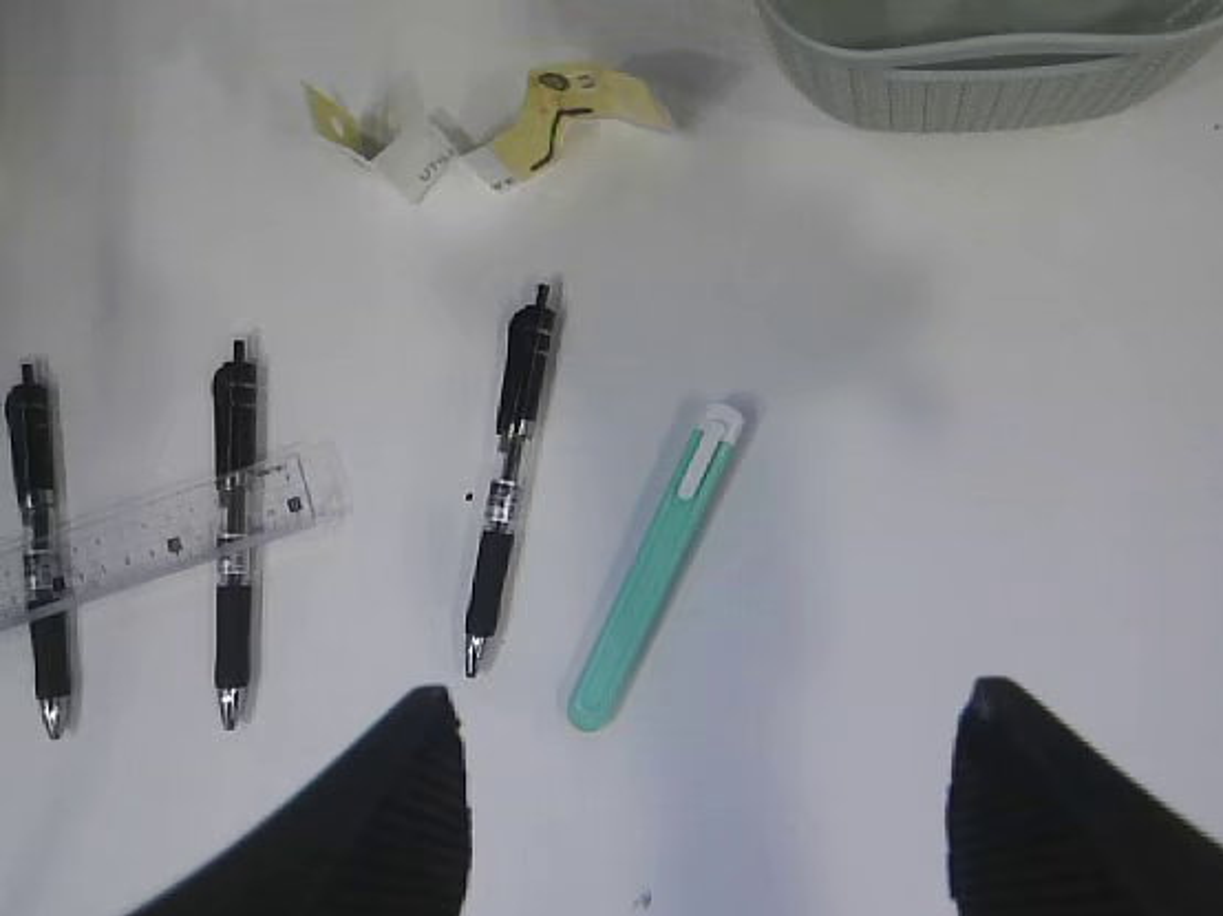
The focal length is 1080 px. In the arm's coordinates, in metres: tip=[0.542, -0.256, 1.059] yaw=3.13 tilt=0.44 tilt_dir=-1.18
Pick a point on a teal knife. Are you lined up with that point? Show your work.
Teal knife: pixel (656, 568)
Where the gripper would land: (818, 540)
Offset right in the image ≈ -0.057 m
Offset up in the image ≈ -0.010 m
Image right, in the arm's axes = (cos(yaw), sin(yaw)) = (cos(3.13), sin(3.13)) = (-1.000, 0.012)
Image up, in the arm's axes = (-sin(yaw), cos(yaw)) = (-0.012, -1.000)
Move = offset right × image right + offset up × image up = -0.057 × (-1.000, 0.012) + (-0.010) × (-0.012, -1.000) = (0.057, 0.009) m
Goal = tip + move = (0.542, -0.256) + (0.057, 0.009) = (0.599, -0.247) m
Distance to move = √(0.057² + 0.009²) = 0.058 m
Lined up (within 0.02 m)? 0.058 ≥ 0.02, so no
